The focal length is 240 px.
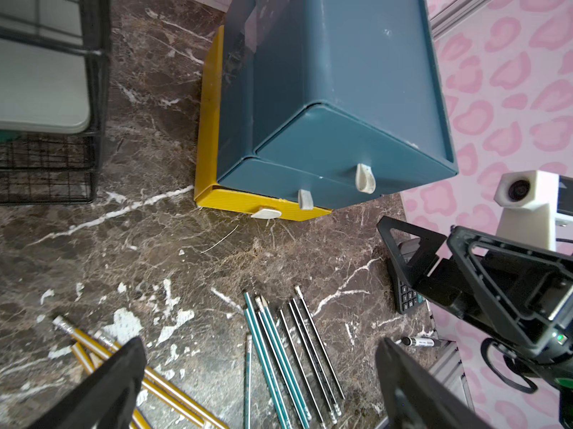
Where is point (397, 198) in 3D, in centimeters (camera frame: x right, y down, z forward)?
(27.2, -3.7, 63.8)

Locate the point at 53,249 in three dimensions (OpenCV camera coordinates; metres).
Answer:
(-0.226, 0.032, 0.210)

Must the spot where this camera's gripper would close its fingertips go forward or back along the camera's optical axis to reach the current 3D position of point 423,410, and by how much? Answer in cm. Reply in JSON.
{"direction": "back", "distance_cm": 1.8}

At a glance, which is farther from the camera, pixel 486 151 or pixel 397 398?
pixel 486 151

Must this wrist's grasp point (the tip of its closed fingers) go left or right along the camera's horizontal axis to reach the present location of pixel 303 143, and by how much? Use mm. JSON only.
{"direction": "right", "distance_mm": 22}

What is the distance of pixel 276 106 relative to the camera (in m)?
0.169

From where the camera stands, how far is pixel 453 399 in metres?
0.072

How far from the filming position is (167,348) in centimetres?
25.6

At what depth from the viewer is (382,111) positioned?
0.587ft

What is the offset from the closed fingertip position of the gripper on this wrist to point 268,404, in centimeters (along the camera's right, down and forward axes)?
(-1.5, 18.7, 22.6)

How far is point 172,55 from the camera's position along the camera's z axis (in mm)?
327

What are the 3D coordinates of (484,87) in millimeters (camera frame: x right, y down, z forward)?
(439, -268, 596)

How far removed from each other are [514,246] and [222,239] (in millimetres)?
282

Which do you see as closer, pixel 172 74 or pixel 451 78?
pixel 172 74

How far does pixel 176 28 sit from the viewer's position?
33.9 centimetres

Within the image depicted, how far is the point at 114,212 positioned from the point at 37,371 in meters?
0.147

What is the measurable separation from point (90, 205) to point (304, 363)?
13.65 inches

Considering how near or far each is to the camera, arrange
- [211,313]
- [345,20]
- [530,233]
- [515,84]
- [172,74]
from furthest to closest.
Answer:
[515,84], [172,74], [211,313], [530,233], [345,20]

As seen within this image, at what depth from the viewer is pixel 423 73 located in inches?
9.92

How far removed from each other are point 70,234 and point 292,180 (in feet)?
0.752

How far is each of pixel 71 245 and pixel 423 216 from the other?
2.535 feet

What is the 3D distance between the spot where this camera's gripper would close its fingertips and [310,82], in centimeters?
13.5

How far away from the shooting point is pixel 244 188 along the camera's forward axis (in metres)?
0.258

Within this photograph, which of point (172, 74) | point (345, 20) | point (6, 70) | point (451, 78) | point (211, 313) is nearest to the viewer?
point (6, 70)

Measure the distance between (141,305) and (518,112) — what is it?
772 millimetres

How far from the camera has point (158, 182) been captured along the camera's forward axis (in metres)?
0.282

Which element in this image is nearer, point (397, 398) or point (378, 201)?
point (397, 398)
